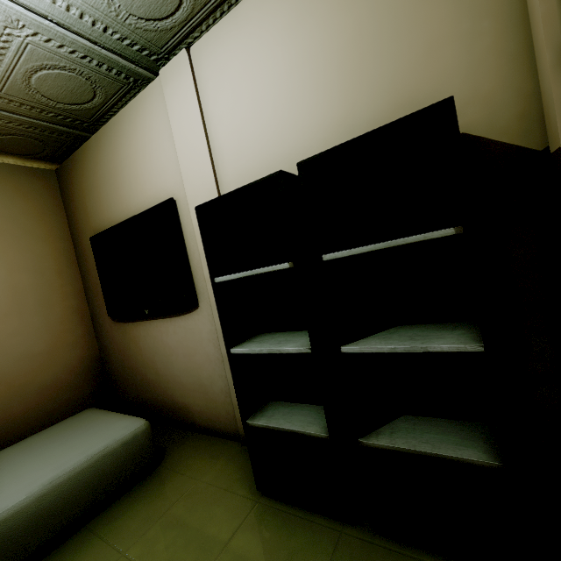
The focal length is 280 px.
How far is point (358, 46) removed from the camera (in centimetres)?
133

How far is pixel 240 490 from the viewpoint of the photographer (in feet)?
5.55

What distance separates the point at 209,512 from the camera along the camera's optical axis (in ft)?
5.18

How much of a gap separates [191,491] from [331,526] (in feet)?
3.02

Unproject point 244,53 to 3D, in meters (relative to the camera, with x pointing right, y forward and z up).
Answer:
(-0.21, 1.65, 1.33)

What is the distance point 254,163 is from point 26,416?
10.1 feet

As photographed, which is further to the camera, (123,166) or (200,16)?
(123,166)

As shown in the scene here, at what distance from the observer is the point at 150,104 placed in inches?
83.7

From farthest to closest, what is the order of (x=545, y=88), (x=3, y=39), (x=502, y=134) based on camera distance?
(x=3, y=39) > (x=502, y=134) > (x=545, y=88)

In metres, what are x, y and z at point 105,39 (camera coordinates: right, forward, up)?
(-1.04, 1.67, 1.43)

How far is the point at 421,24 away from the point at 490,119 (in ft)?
1.67

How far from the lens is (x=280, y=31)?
4.96 feet

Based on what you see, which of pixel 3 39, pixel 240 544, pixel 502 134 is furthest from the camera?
pixel 3 39

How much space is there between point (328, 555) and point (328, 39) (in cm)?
240

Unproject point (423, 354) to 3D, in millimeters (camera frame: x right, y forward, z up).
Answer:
(684, 1339, -354)

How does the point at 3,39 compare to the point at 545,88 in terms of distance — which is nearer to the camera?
the point at 545,88

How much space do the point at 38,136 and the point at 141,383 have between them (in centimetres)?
242

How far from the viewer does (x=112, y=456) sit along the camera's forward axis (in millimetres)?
1823

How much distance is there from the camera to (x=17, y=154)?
264 centimetres

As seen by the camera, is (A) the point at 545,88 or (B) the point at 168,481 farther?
(B) the point at 168,481

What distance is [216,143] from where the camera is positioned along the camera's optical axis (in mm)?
1853

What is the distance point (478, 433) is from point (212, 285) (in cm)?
138

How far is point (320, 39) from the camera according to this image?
55.6 inches
